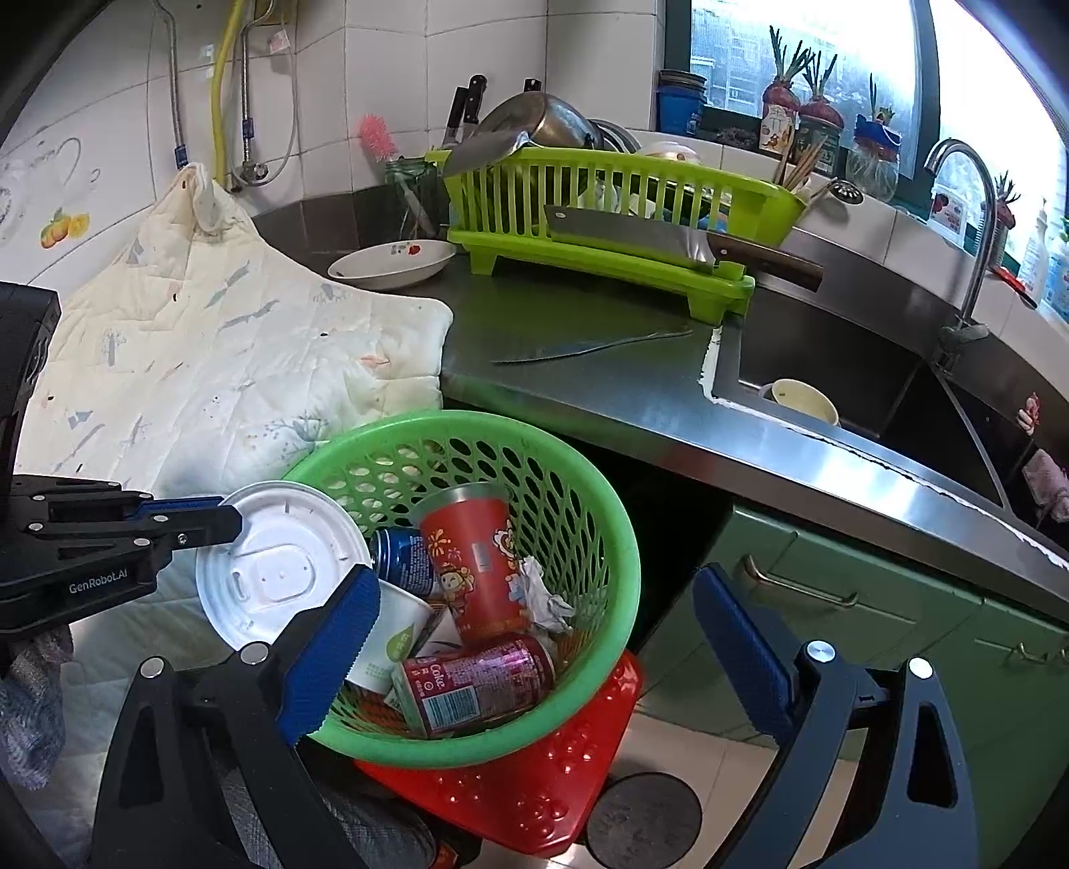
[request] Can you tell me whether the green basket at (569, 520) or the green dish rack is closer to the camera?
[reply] The green basket.
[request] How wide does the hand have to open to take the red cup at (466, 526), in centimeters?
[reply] Roughly 6.2 cm.
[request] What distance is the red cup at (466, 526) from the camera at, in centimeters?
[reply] Roughly 30.3 cm.
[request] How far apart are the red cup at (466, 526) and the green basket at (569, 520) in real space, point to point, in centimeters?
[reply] Roughly 8.0 cm.
